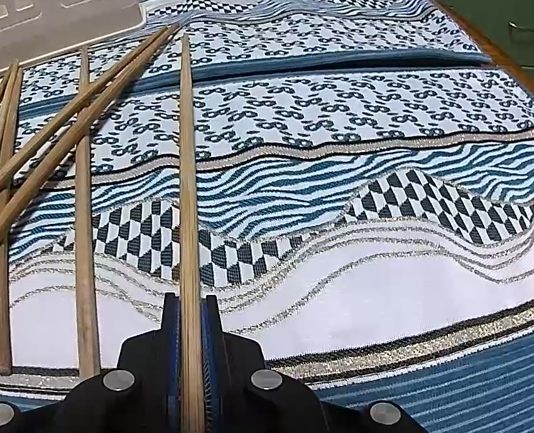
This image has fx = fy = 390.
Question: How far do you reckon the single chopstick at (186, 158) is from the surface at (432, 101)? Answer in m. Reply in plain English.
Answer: About 0.146 metres, straight-line.

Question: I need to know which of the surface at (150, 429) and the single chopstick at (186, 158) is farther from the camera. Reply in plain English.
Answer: The single chopstick at (186, 158) lies farther out.

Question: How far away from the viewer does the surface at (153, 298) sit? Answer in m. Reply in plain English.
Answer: About 0.135 metres from the camera.

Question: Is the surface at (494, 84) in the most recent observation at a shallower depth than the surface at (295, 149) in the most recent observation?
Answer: no

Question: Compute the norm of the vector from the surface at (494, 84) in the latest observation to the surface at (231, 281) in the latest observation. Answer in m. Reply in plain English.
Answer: Somewhere around 0.224 metres.

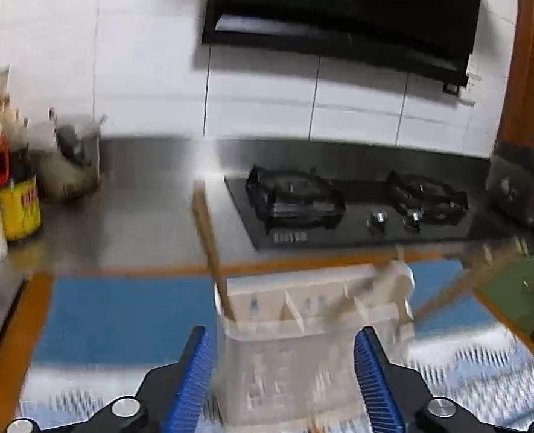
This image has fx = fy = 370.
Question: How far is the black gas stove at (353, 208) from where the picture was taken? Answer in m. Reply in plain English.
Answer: The black gas stove at (353, 208) sits about 0.968 metres away.

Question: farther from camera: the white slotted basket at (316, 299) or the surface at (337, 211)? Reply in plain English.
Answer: Looks like the surface at (337, 211).

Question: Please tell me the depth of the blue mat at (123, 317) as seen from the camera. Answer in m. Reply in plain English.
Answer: Approximately 0.454 metres.

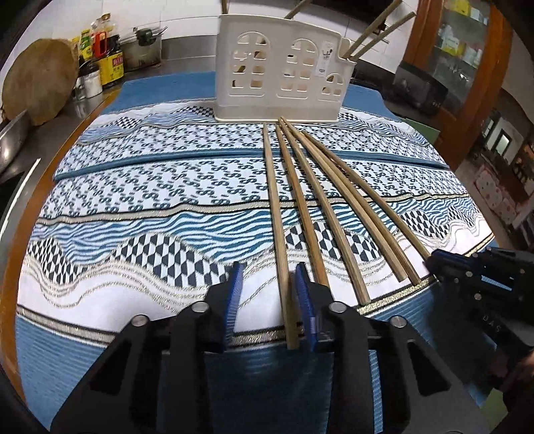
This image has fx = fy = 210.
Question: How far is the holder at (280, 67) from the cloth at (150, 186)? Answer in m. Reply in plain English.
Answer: I get 0.196 metres.

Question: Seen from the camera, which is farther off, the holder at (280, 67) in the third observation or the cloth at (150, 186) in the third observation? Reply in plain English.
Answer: The holder is further away.

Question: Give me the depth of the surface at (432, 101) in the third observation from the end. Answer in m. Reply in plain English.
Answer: Somewhere near 0.207 metres.

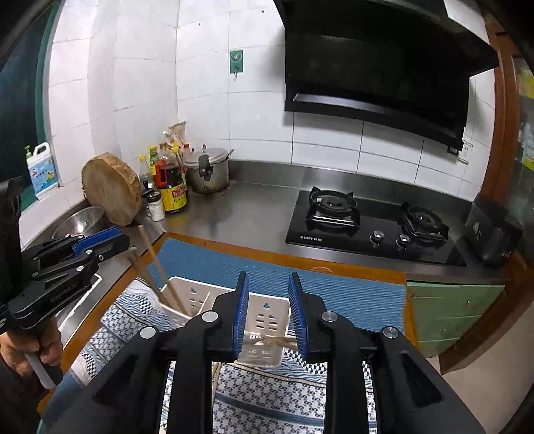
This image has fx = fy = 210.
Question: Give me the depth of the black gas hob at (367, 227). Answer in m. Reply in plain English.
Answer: Roughly 0.726 metres.

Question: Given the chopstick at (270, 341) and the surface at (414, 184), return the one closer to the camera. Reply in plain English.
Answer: The chopstick at (270, 341) is nearer.

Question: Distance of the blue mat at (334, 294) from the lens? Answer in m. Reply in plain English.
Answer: It's about 0.430 metres away.

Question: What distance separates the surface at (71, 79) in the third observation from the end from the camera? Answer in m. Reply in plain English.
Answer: About 0.899 metres from the camera.

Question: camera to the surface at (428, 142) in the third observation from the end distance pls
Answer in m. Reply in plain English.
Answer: The surface at (428, 142) in the third observation from the end sits about 1.268 metres away.

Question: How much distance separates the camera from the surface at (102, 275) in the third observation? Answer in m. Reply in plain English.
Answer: It's 0.106 metres away.

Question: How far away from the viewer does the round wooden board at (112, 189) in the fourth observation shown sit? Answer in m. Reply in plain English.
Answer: Approximately 0.615 metres.

